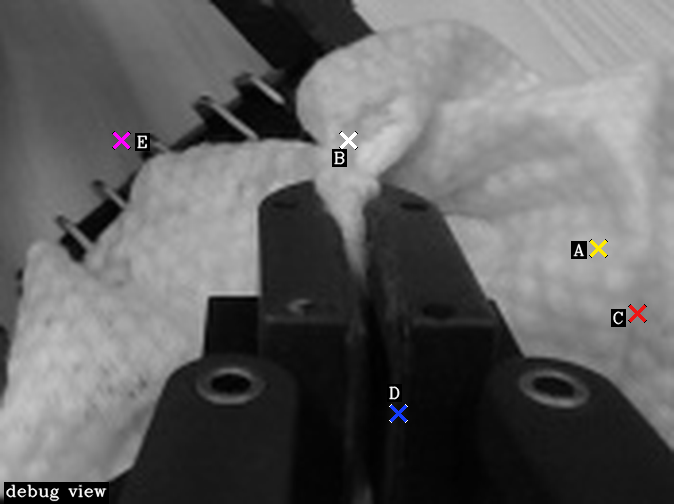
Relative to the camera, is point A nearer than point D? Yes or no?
No.
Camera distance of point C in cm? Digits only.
9.6
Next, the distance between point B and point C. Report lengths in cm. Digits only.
3.7
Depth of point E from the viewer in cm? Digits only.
17.6
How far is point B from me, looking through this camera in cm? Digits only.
9.8
